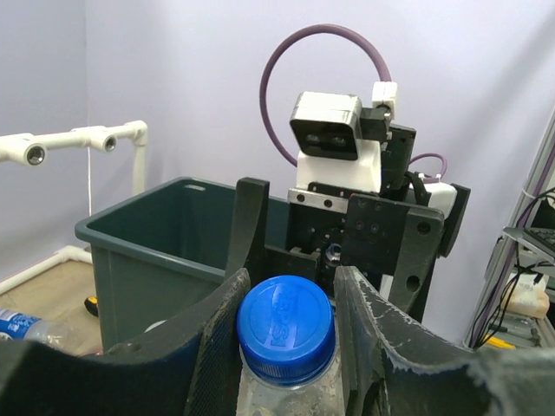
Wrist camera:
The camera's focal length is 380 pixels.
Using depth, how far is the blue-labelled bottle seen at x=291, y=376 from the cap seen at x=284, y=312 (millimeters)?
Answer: Approx. 18mm.
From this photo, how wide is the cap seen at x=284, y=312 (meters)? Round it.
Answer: Approx. 0.03m.
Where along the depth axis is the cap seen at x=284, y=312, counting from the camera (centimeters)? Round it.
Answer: Approx. 11cm.
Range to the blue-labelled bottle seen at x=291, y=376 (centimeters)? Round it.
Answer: Approx. 11cm.
